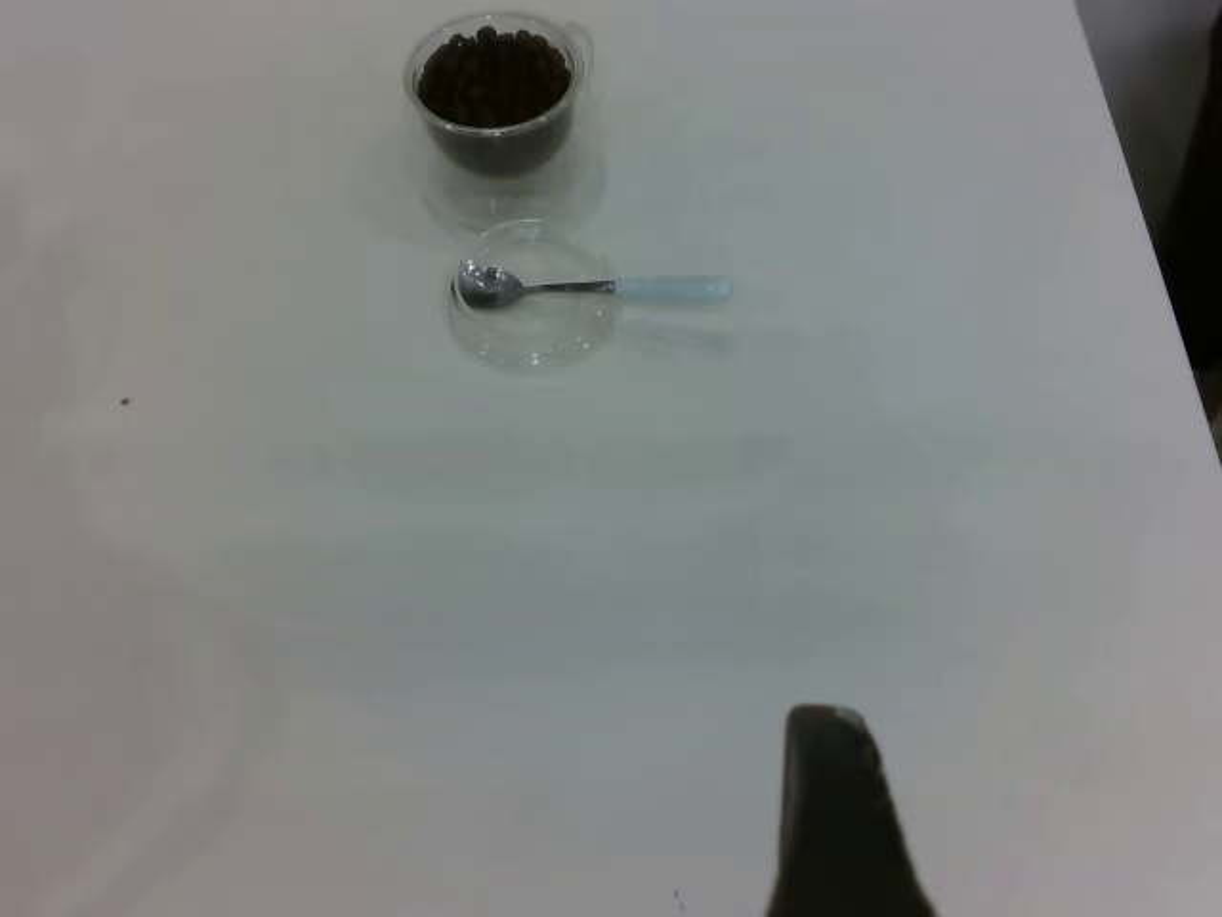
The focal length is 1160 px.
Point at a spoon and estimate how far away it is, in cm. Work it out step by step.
Position in the image: (485, 287)
Edge pixels: (457, 283), (718, 301)
Apparent size = sqrt((718 - 457)^2 + (301 - 283)^2) = 262 px
True size: about 13.3 cm
Distance from the camera = focal length * true size / apparent size = 1160 * 13.3 / 262 = 58.9 cm
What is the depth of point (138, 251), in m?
0.618
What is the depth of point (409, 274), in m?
0.603
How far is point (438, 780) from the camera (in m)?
0.469
